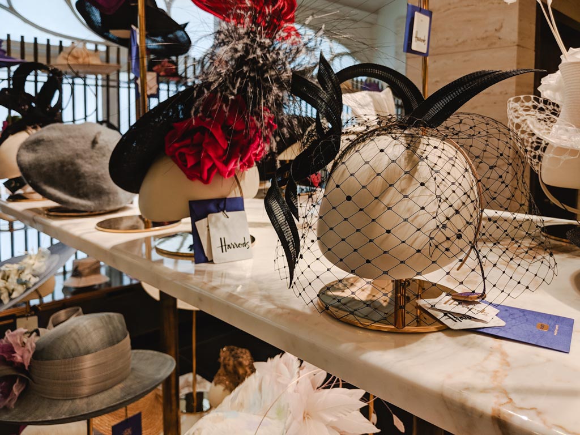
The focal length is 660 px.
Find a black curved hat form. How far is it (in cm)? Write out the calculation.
Pixel: (333, 131)
Opposite edges: (266, 193), (535, 71)
Size in the image = sqrt((535 - 266)**2 + (193 - 71)**2) = 295 px
Actual size ~ 33.2 cm
Depth = focal length * actual size / size in the image = 660 * 33.2 / 295 = 74.3 cm
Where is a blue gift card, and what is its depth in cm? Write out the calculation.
Pixel: (533, 328)
Opposite edges: (472, 330), (571, 335)
Size in the image = sqrt((571 - 472)**2 + (335 - 330)**2) = 99 px
Actual size ~ 10.7 cm
Depth = focal length * actual size / size in the image = 660 * 10.7 / 99 = 71.3 cm
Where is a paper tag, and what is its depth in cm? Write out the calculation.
Pixel: (459, 318)
Opposite edges: (417, 304), (504, 324)
Size in the image = sqrt((504 - 417)**2 + (324 - 304)**2) = 89 px
Actual size ~ 9.9 cm
Depth = focal length * actual size / size in the image = 660 * 9.9 / 89 = 73.4 cm
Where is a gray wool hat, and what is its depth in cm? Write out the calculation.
Pixel: (73, 166)
Opposite edges: (24, 141), (132, 197)
Size in the image = sqrt((132 - 24)**2 + (197 - 141)**2) = 122 px
Actual size ~ 27.4 cm
Depth = focal length * actual size / size in the image = 660 * 27.4 / 122 = 148.2 cm
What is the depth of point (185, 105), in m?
1.006
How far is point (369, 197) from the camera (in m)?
0.700
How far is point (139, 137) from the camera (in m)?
1.035
